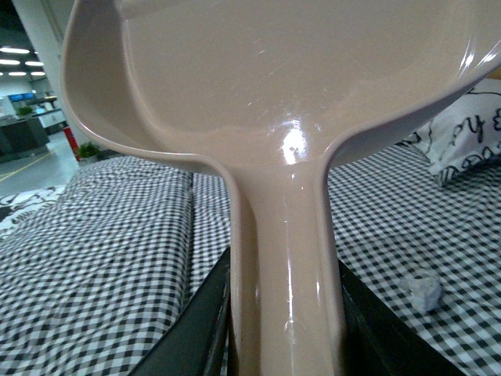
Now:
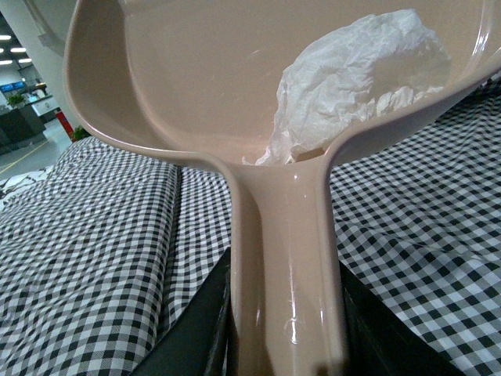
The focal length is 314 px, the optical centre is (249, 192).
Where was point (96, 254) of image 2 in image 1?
[117, 290]
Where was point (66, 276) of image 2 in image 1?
[87, 312]
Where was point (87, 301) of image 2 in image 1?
[111, 341]
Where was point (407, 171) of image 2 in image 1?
[415, 234]
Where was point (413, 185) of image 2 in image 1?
[422, 249]
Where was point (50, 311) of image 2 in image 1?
[74, 348]
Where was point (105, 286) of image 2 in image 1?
[128, 327]
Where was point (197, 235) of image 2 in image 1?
hidden
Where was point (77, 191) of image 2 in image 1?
[93, 219]
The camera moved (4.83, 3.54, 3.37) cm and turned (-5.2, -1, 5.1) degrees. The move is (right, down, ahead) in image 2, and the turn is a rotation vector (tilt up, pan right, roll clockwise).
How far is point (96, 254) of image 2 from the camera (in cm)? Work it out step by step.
Same point in image 1: (117, 290)
Lens distortion: small
With the camera's turn undone = (117, 290) rotated by (5.2, 1, -5.1) degrees = (134, 270)
Parallax in x = 134 - 96 = 38 px
Pixels from centre = 134 - 249 = -115 px
Depth = (focal length * move right - pixels from centre * move ahead) / parallax = (314 * 4.83 - (-115) * 3.37) / 38 = (1516.62 - (-387.55)) / 38 = 1904.17 / 38 = 50.1 cm
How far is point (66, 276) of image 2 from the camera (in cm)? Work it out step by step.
Same point in image 1: (87, 312)
Lens distortion: small
With the camera's turn undone = (87, 312) rotated by (5.2, 1, -5.1) degrees = (108, 292)
Parallax in x = 108 - 66 = 42 px
Pixels from centre = 108 - 249 = -141 px
Depth = (focal length * move right - pixels from centre * move ahead) / parallax = (314 * 4.83 - (-141) * 3.37) / 42 = (1516.62 - (-475.17)) / 42 = 1991.79 / 42 = 47.4 cm
